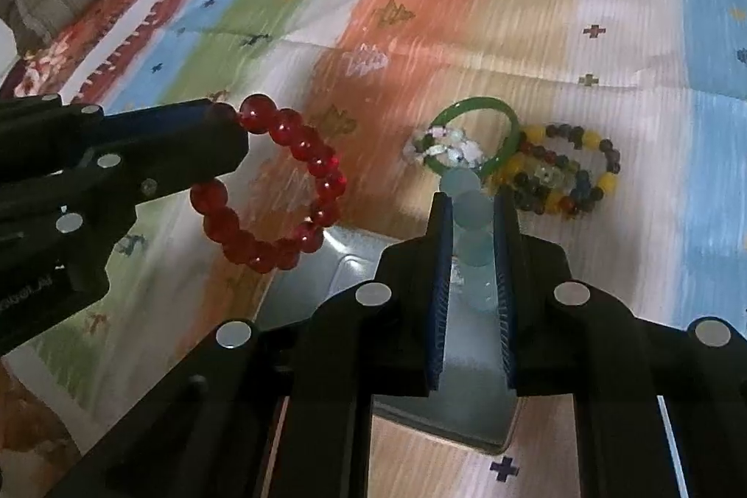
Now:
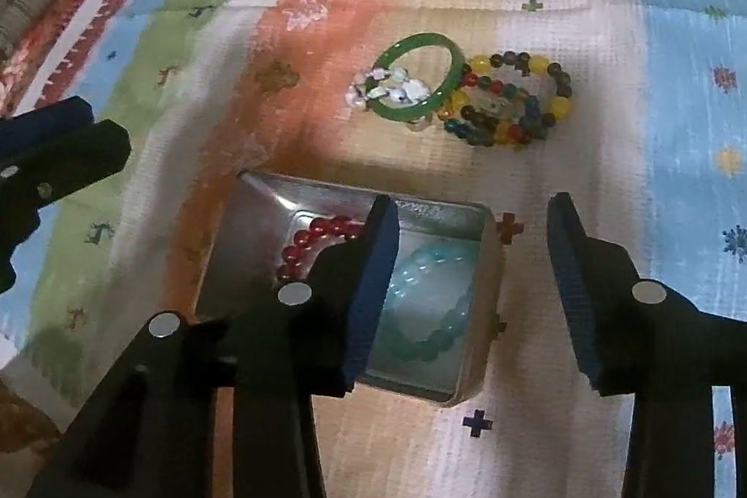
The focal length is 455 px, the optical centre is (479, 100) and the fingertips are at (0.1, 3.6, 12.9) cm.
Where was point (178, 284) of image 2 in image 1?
[214, 311]
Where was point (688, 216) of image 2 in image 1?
[715, 293]
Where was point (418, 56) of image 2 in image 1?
[476, 118]
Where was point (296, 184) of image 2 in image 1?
[347, 231]
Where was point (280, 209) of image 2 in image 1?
[329, 250]
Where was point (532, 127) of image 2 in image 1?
[581, 200]
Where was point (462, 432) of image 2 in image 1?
[488, 476]
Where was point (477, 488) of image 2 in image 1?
out of view
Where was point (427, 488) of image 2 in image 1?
out of view
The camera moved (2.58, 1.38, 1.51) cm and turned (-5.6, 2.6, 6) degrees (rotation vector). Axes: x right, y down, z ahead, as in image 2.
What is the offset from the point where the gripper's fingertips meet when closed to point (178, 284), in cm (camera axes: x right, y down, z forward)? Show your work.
Match in image 1: (214, 311)
Lens distortion: too large to triangulate
Depth by eye ~ 24.0 cm
Right of the camera ~ -20.5 cm
Down from the camera ~ 12.5 cm
Offset = (right, down, depth) - fingertips = (-20.5, 12.5, 24.0) - (0.1, 3.6, 12.9) = (-20.6, 8.9, 11.1) cm
Between the fingers? no
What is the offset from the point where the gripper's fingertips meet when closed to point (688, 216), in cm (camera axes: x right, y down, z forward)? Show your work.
Match in image 1: (715, 293)
Lens distortion: too large to triangulate
Depth by eye ~ 23.8 cm
Right of the camera ~ 12.1 cm
Down from the camera ~ 6.8 cm
Offset = (right, down, depth) - fingertips = (12.1, 6.8, 23.8) - (0.1, 3.6, 12.9) = (12.0, 3.2, 10.9) cm
Between the fingers? no
